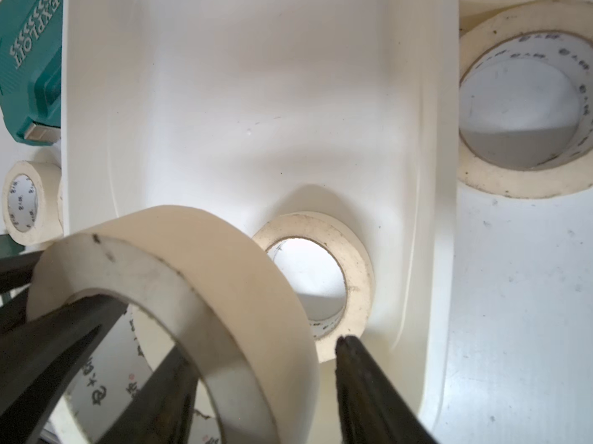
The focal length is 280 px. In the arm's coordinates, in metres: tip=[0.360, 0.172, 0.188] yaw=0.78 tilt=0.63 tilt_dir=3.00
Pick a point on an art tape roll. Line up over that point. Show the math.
Art tape roll: pixel (572, 35)
Where the gripper would land: (338, 264)
Gap right in the picture ≈ 0.143 m
Gap up in the picture ≈ 0.145 m
Picture right, in the arm's axes = (cos(yaw), sin(yaw)) = (cos(0.78), sin(0.78)) = (0.711, 0.703)
Picture up, in the arm's axes = (-sin(yaw), cos(yaw)) = (-0.703, 0.711)
Move = gap right · picture right + gap up · picture up = 0.143 · (0.711, 0.703) + 0.145 · (-0.703, 0.711) = (0.000, 0.204) m
Target = tip + move = (0.360, 0.172) + (0.000, 0.204) = (0.360, 0.376) m
Distance to move = √(0.000² + 0.204²) = 0.204 m
Lined up before the move (within 0.02 m)? 0.204 ≥ 0.02, so no
